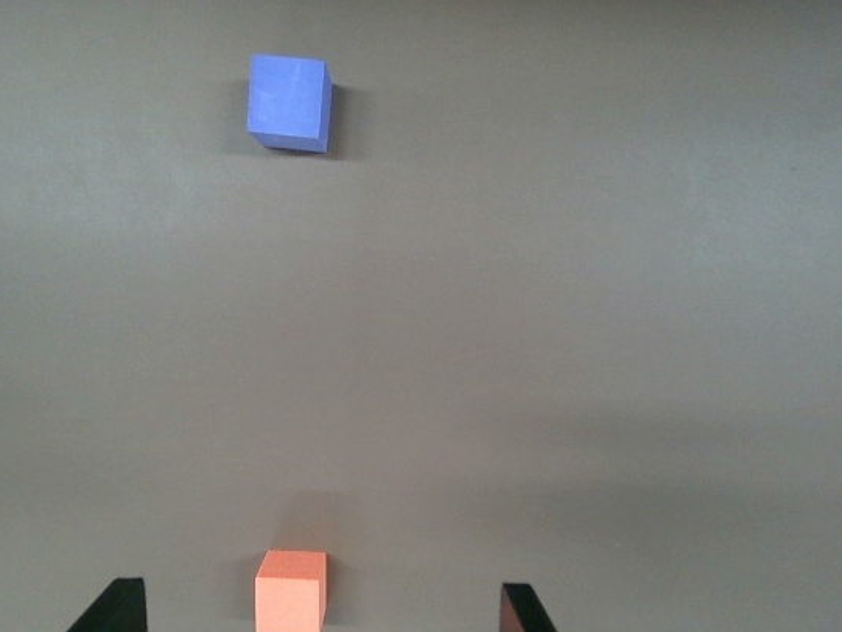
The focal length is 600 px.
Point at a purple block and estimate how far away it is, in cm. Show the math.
Location: (288, 103)
Edge pixels: (285, 149), (293, 56)
Size in the image = sqrt((293 - 285)^2 + (149 - 56)^2) = 93 px
Physical size: about 7.3 cm
Depth = focal length * physical size / size in the image = 600 * 7.3 / 93 = 47.1 cm
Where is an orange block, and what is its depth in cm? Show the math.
Location: (290, 593)
Edge pixels: (254, 595), (327, 595)
Size in the image = 327 - 254 = 73 px
Physical size: about 6.9 cm
Depth = focal length * physical size / size in the image = 600 * 6.9 / 73 = 56.7 cm
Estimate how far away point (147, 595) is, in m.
0.629
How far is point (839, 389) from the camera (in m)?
0.568
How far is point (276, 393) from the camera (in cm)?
58.6
